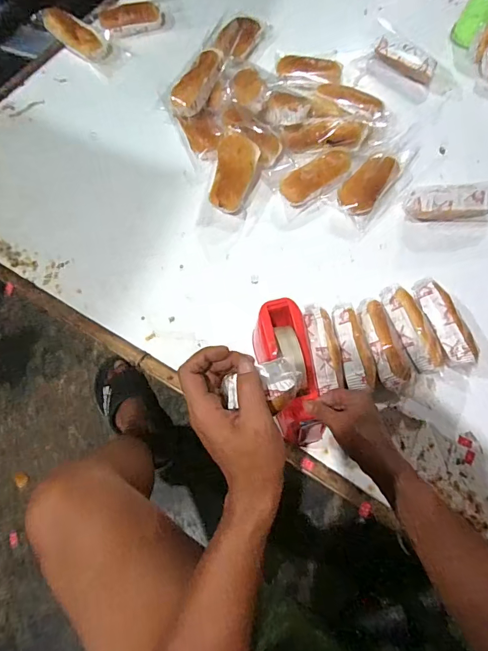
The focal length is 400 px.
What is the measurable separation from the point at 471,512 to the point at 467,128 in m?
0.75

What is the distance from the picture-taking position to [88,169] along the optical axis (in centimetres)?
81.4

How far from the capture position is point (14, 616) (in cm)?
79.6

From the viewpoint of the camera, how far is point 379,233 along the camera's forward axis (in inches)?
29.09

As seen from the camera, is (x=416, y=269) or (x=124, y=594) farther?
(x=416, y=269)

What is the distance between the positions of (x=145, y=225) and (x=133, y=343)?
24.7 centimetres

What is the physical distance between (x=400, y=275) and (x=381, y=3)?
32.37 inches

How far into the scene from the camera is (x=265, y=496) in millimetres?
327

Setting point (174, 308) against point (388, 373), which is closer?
point (388, 373)

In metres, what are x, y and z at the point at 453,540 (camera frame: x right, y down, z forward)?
(0.210, 0.215, 0.405)

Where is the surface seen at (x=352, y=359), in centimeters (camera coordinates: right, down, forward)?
(15.9, 5.1, 59.3)

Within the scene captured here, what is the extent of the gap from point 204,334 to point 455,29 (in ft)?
3.12

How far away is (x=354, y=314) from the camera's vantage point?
2.069 ft

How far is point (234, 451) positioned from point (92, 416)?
678 millimetres

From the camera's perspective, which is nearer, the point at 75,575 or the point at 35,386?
the point at 75,575

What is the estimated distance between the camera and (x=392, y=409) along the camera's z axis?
2.064 feet

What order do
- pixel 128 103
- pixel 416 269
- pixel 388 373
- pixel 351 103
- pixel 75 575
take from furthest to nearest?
1. pixel 128 103
2. pixel 351 103
3. pixel 416 269
4. pixel 388 373
5. pixel 75 575

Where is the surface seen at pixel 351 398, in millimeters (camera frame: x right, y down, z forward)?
(135, 92, 505)

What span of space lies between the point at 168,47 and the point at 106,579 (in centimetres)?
106.5

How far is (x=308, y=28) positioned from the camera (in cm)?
100.3

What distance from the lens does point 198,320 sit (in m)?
0.69

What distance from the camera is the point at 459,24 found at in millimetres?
942

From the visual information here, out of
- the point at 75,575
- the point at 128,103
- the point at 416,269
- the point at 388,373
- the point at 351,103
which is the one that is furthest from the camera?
the point at 128,103
